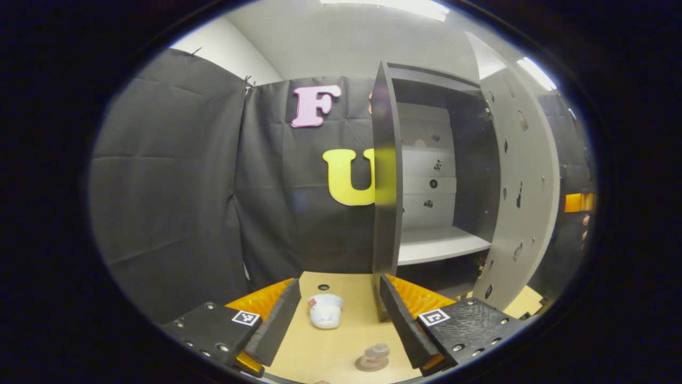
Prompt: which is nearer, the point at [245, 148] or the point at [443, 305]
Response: The point at [443, 305]

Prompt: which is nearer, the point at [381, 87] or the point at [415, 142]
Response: The point at [381, 87]

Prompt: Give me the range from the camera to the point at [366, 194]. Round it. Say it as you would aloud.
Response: Thirty-four inches

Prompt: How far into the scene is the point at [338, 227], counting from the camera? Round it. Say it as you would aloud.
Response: Thirty-five inches

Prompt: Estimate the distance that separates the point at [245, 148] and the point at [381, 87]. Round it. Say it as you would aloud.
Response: Thirty-three inches

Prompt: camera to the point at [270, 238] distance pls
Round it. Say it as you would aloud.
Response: Thirty-six inches

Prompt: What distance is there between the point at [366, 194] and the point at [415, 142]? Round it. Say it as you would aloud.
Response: Fifteen inches

